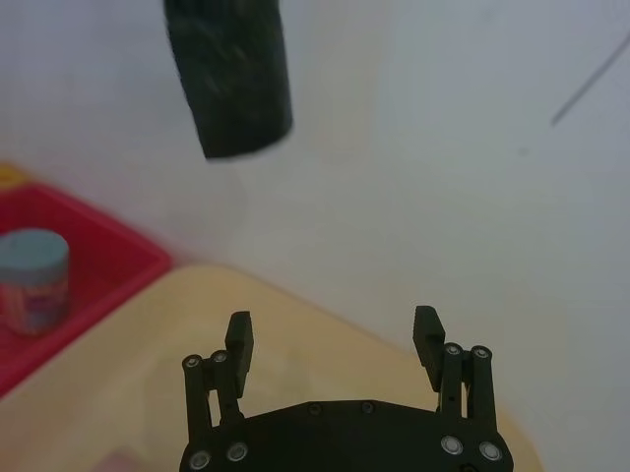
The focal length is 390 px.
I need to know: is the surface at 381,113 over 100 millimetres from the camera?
yes
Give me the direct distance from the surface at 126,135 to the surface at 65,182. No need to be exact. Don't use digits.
one hundred seventeen millimetres
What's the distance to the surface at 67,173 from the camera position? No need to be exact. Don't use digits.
four hundred twenty-two millimetres
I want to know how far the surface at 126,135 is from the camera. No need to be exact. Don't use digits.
three hundred seventy-five millimetres
